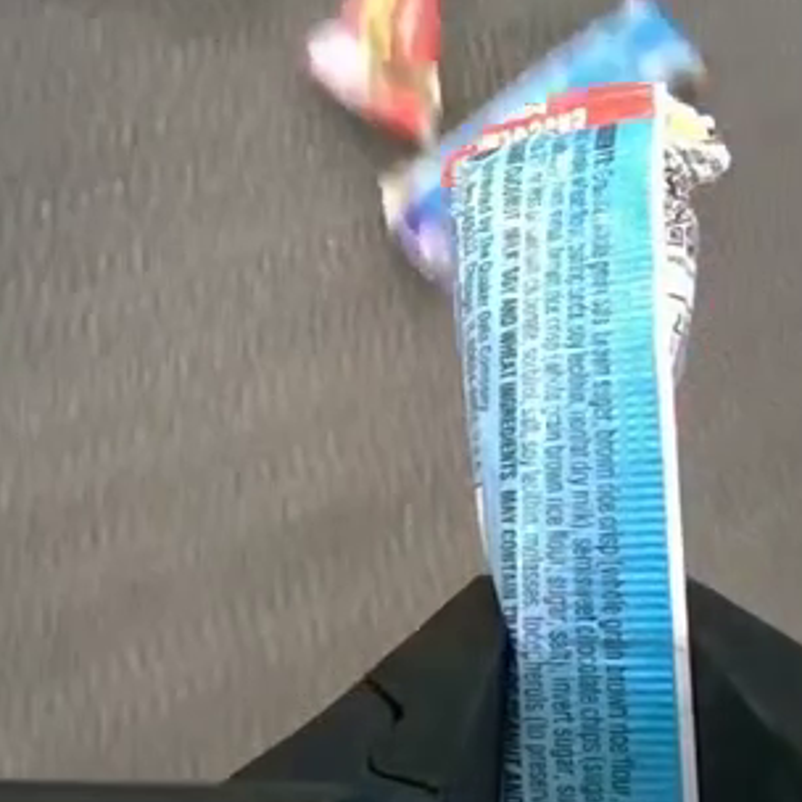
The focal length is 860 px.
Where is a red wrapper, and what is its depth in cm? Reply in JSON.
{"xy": [375, 43], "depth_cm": 25.8}
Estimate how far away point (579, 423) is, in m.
0.09
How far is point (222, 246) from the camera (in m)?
0.26
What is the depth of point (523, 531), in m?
0.09
